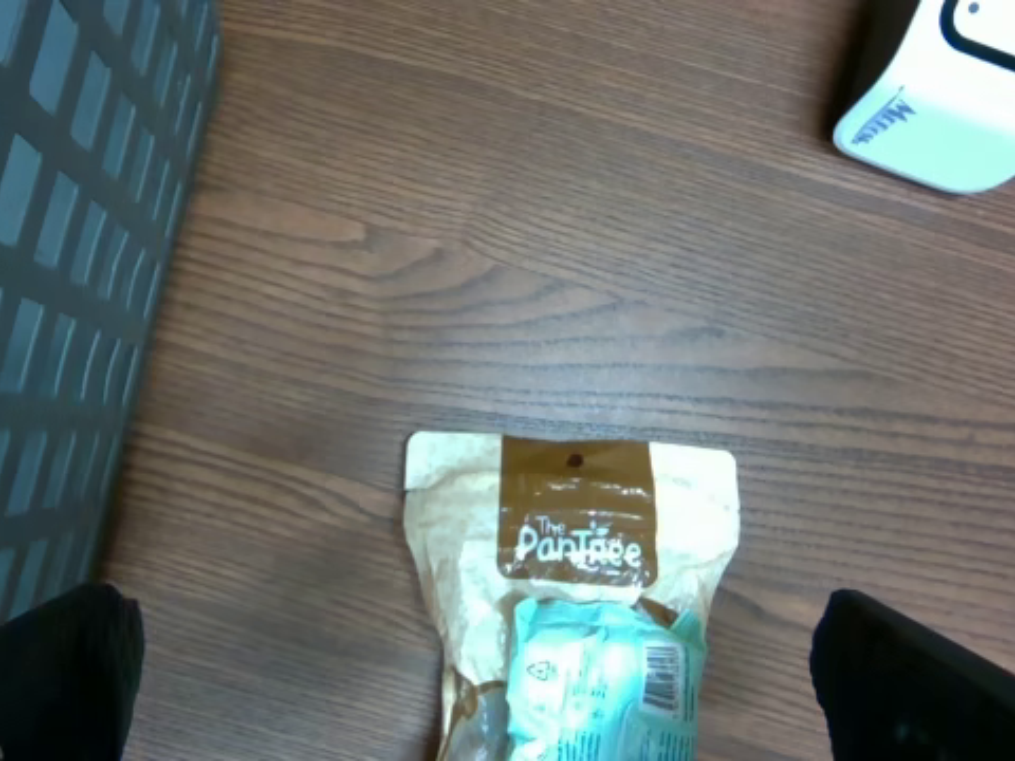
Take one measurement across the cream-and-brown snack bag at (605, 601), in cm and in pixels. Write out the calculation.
Actual size ≈ 12.6 cm
Edges: (423, 595), (708, 605)
Apparent size = √((708 - 423)² + (605 - 595)²) = 285 px
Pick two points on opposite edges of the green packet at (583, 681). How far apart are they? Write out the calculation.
Actual size ≈ 7.3 cm
Edges: (511, 678), (697, 688)
Apparent size = √((697 - 511)² + (688 - 678)²) = 186 px
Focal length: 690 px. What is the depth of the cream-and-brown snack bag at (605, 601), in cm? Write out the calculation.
Depth = focal length · actual size / apparent size = 690 · 12.6 / 285 = 30.5 cm
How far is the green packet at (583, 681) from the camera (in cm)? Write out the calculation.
Depth = focal length · actual size / apparent size = 690 · 7.3 / 186 = 27.1 cm
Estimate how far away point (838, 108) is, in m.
0.363
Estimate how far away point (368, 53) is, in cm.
35.3
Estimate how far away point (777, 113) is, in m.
0.363
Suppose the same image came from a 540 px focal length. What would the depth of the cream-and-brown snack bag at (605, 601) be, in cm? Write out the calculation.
Depth = focal length · actual size / apparent size = 540 · 12.6 / 285 = 23.9 cm
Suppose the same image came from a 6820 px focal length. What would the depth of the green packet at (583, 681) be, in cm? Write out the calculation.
Depth = focal length · actual size / apparent size = 6820 · 7.3 / 186 = 267.7 cm
